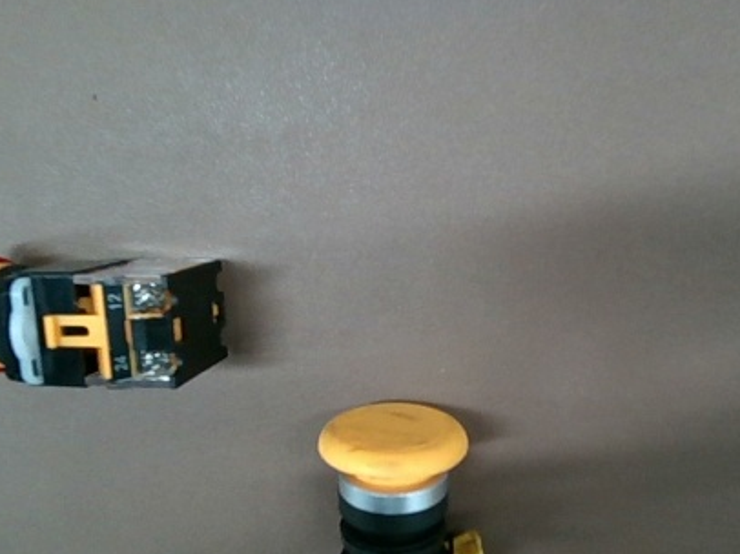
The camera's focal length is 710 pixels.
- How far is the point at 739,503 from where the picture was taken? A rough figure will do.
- 18 cm
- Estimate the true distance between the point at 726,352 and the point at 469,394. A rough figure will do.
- 7 cm
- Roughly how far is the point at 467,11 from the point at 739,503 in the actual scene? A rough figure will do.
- 15 cm
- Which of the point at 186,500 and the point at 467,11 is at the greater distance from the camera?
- the point at 186,500
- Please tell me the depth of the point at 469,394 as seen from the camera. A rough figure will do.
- 19 cm
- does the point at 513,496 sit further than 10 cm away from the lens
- yep
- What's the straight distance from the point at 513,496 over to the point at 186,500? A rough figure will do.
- 10 cm
